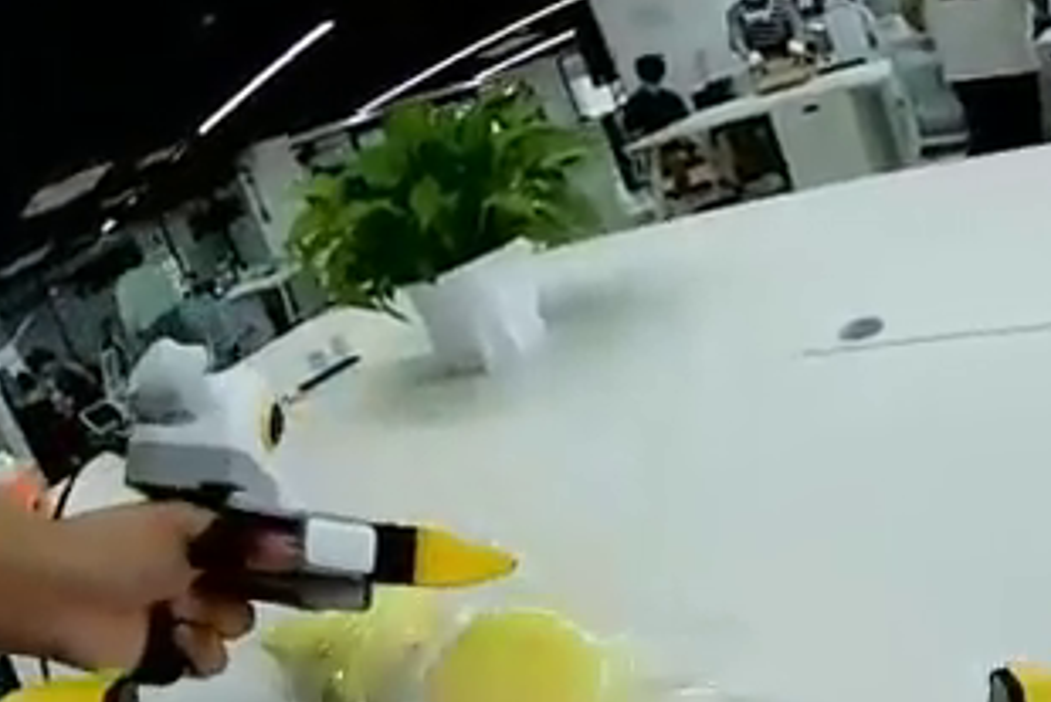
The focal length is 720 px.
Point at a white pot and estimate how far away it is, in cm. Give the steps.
Position in the image: (479, 313)
Edge pixels: (432, 338), (538, 293)
Size in the image = √((538 - 432)² + (338 - 293)²) = 115 px
True size ≈ 13.8 cm
Distance = focal length · true size / size in the image = 720 · 13.8 / 115 = 86.4 cm
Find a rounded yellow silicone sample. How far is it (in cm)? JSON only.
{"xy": [527, 690], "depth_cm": 27.3}
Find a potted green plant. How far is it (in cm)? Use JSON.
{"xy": [428, 211], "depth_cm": 70.8}
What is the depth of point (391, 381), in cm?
100.6
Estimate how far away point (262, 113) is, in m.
5.233
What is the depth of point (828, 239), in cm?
84.7
